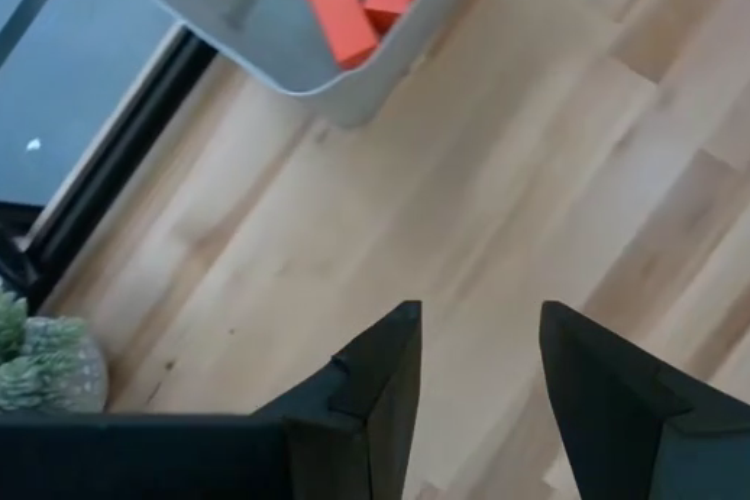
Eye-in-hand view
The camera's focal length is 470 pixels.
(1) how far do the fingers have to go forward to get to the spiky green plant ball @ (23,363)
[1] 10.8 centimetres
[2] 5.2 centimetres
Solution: 1
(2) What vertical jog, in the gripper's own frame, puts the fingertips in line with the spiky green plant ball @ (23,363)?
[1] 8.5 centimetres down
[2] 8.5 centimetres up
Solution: 1
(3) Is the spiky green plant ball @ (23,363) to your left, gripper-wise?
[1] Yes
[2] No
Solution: 1
